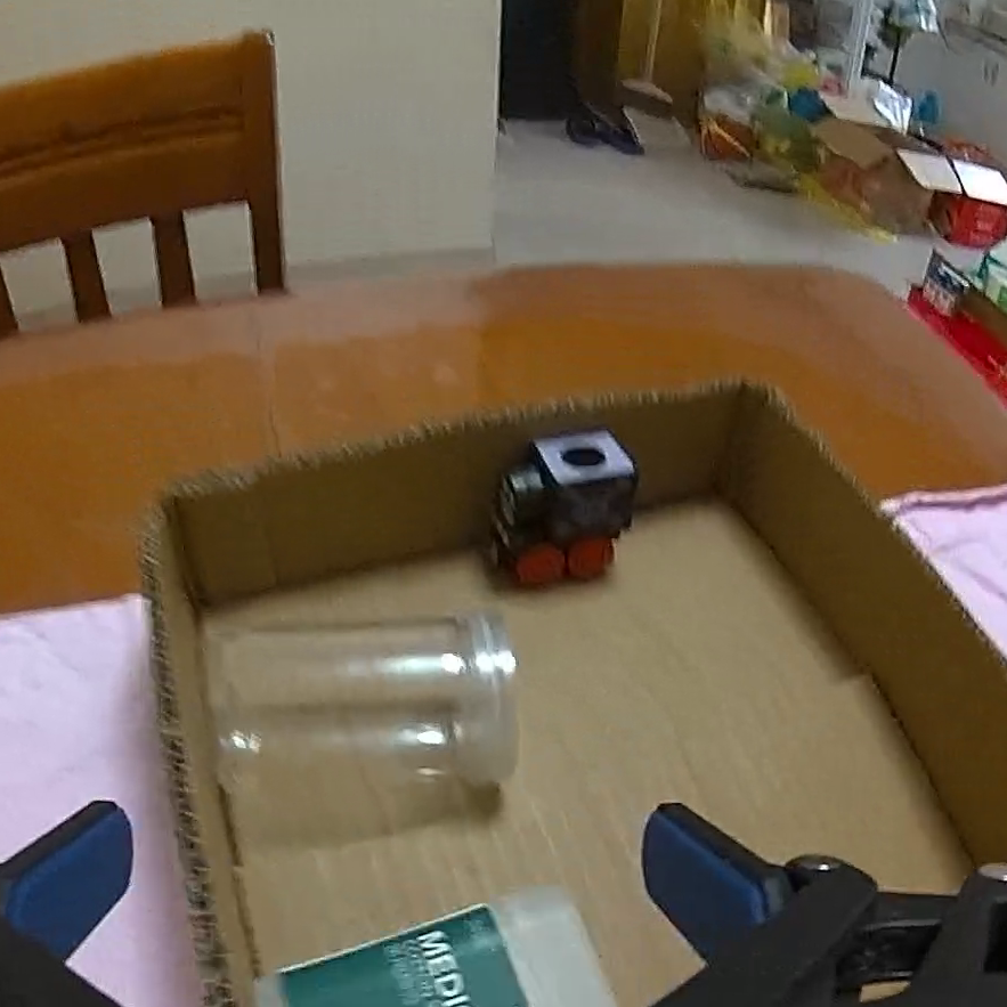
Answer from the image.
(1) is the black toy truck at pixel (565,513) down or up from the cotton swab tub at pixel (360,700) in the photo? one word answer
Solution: up
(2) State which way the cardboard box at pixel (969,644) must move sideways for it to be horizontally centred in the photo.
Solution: left
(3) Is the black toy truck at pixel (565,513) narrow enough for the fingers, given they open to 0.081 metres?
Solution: yep
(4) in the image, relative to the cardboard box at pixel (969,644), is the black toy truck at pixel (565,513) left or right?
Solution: left
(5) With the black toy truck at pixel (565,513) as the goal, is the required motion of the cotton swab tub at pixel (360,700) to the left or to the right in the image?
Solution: right
